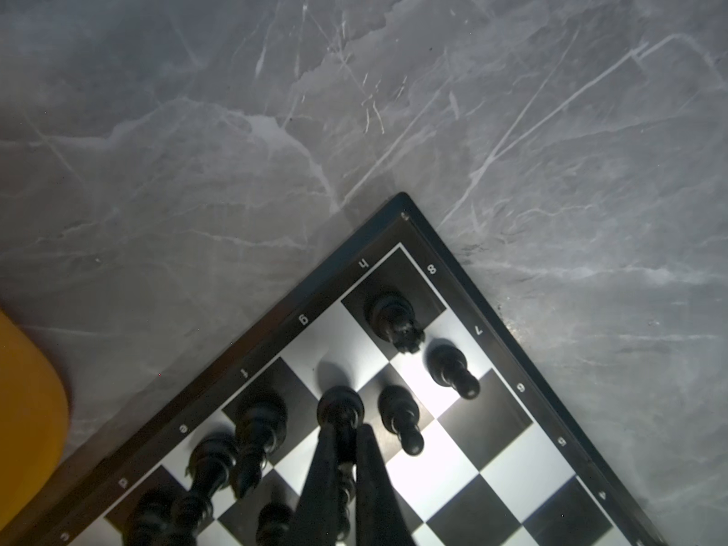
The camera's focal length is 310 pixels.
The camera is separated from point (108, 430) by 5.2 in.
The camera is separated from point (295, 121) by 5.1 in.
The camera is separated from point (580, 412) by 6.4 in.
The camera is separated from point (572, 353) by 6.2 in.
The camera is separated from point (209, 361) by 5.3 in.
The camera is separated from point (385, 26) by 5.1 in.
